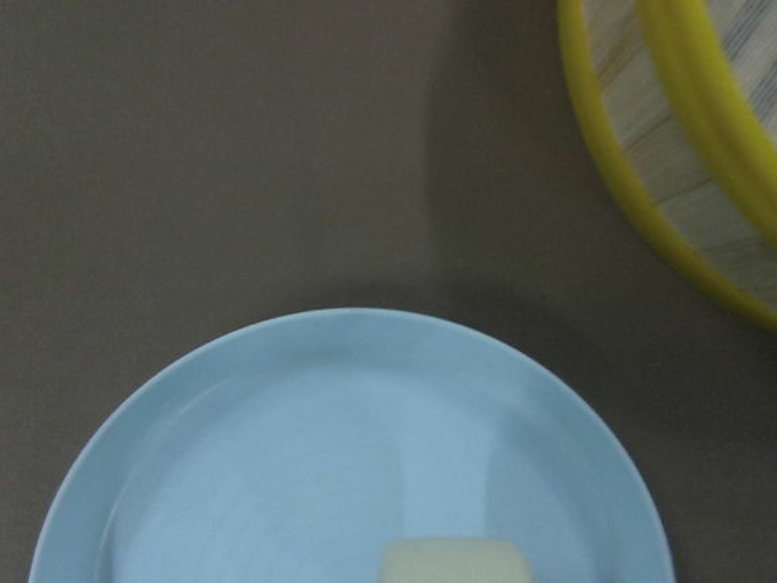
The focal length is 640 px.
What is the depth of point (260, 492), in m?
0.197
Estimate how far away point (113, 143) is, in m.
0.199
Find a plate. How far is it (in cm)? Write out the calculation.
Location: (270, 469)
Edge pixels: (62, 484), (644, 484)
Size in pixels = 644 - 62 = 582 px
Physical size ≈ 16.2 cm
Distance from the camera = focal length × physical size / size in pixels = 640 × 16.2 / 582 = 17.8 cm
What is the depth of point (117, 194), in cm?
20.0
